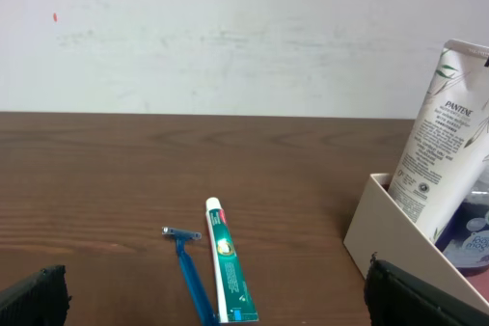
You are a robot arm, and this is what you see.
How far is it, along the gripper's heading, from the fingertips to the blue razor (cm)? -> about 20 centimeters
How far is it, along the gripper's heading, from the fingertips to the teal Colgate toothpaste tube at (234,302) (cm)? -> about 12 centimeters
How far is it, along the gripper's heading, from the fingertips to the bottle at (481,227) (cm)? -> about 15 centimeters
Please tell me how far I should go up or down in the end effector's frame to center on the teal Colgate toothpaste tube. [cm] -> 15 centimeters down
For alignment with the blue razor, is a rightward move of the end effector required? Answer yes or no. -> no
Relative to the gripper, how far over to the left or right is the teal Colgate toothpaste tube (cm)? -> 2 centimeters to the right
